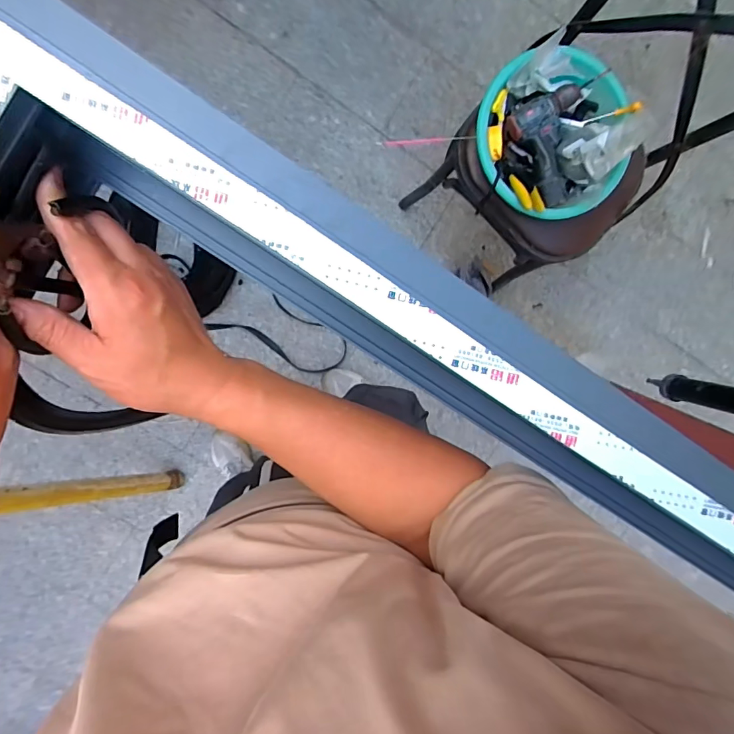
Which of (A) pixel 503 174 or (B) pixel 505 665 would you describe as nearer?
(B) pixel 505 665

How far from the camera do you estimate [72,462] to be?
1435mm

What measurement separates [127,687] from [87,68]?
1.183 feet

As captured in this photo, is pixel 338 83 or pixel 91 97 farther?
pixel 338 83

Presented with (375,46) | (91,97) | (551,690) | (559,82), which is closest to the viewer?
(551,690)

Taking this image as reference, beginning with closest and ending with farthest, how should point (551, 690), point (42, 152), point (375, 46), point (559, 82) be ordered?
point (551, 690)
point (42, 152)
point (559, 82)
point (375, 46)

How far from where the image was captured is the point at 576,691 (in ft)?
0.578

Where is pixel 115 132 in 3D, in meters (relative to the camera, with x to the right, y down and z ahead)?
(-0.144, -0.134, 0.257)

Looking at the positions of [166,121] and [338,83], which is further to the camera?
[338,83]

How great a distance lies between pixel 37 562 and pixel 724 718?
184.8cm

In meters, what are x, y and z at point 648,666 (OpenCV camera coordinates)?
(0.112, 0.119, 0.178)

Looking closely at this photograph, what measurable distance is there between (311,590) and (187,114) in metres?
0.309

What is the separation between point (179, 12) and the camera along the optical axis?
1368mm

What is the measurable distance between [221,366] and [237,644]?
188mm

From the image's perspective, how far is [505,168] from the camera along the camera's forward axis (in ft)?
3.078

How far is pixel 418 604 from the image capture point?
26.5 cm

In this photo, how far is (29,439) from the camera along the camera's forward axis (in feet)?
4.556

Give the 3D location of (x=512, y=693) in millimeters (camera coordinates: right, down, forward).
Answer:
(60, 135, 186)

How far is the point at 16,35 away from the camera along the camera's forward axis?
247mm

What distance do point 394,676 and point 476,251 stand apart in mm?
1451

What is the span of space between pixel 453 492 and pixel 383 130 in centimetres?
141.3

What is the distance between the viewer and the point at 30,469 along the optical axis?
4.694ft

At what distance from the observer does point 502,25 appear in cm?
149.3
